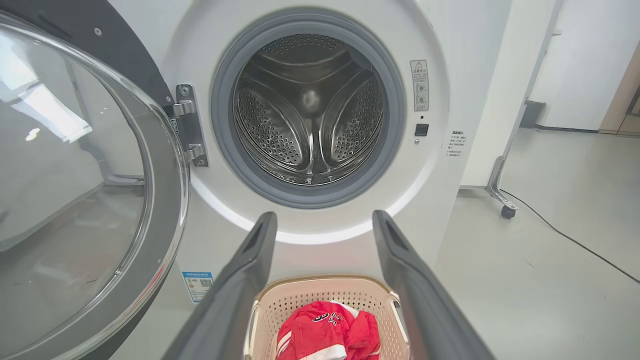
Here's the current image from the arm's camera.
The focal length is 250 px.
- Report the depth value at point 436,177. Report lengths in cm. Return JSON.
- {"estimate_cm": 45.5}
- I want to know how far point 225,70 is from the camera. Report lengths in cm. Return JSON.
- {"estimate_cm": 37.7}
- Which one is more distant from the lens: point 525,96 or point 106,114? Return JSON.
- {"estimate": "point 525,96"}
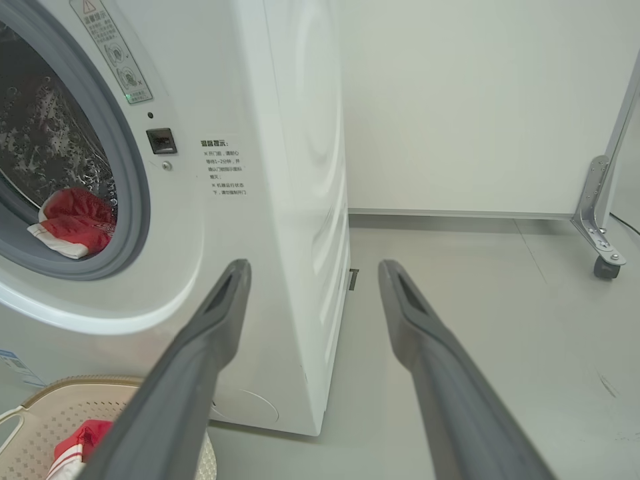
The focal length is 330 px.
- Report the depth value at point 281,227. Report lengths in cm. Return JSON.
- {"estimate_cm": 29.5}
- I want to know how far the white wall panel near 475,101 is from the camera. Report lengths in cm. Return JSON.
- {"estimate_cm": 79.3}
- Which one is more distant from the lens: point 156,226 or the caster near 605,266? Return JSON.
- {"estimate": "caster near 605,266"}
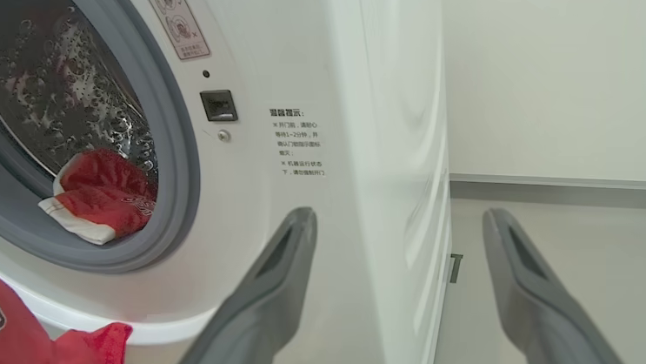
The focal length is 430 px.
- Report the depth value at point 452,207. Report lengths in cm. Return JSON.
- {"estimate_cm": 100.0}
- I want to know how far the white partition near 609,25 is from the camera. Report lengths in cm. Return JSON.
- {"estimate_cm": 71.2}
- Which one is more distant from the lens: point 153,353 or point 551,192? Return JSON.
- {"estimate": "point 551,192"}
